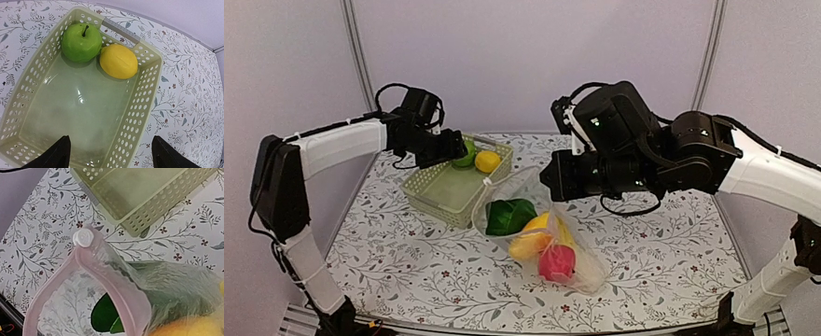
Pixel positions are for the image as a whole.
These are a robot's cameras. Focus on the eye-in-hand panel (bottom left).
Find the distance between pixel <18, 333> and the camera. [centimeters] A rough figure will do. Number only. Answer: 49
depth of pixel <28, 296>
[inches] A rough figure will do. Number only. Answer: 21
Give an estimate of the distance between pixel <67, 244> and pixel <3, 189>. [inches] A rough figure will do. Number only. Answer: 12
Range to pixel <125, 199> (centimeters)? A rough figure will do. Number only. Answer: 51
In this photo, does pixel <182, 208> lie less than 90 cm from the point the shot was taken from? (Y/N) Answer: Y
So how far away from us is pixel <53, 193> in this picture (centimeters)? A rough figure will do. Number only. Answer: 62
